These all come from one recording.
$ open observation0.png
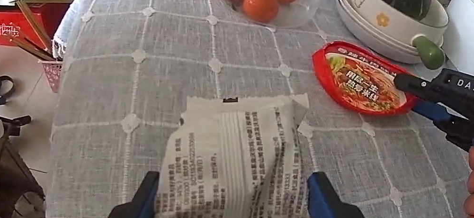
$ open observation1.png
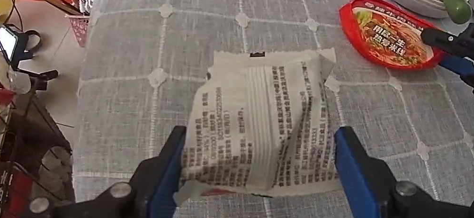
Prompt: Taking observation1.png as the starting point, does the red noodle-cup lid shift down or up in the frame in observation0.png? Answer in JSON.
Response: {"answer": "down"}

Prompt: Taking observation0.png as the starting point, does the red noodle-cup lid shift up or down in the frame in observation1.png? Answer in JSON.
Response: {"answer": "up"}

